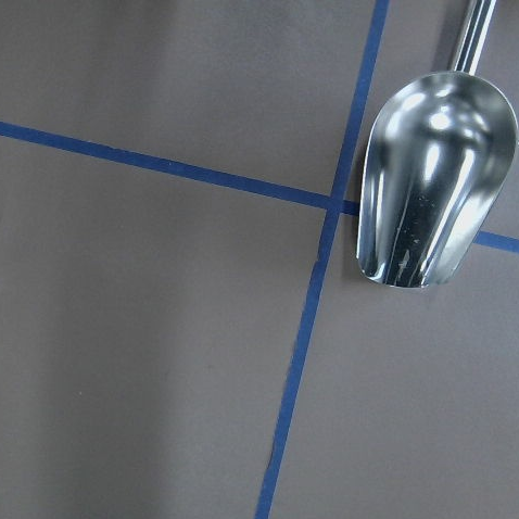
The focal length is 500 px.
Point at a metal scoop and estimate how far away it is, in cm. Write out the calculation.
Position in the image: (444, 135)
Opposite edges: (378, 116), (506, 171)
Span in pixels = √((506 - 378)² + (171 - 116)²) = 139 px
Physical span ≈ 9.4 cm
Depth = focal length × physical span / span in pixels = 500 × 9.4 / 139 = 33.8 cm
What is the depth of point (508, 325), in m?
0.372
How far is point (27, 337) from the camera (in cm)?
37.3
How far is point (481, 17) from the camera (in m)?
0.361
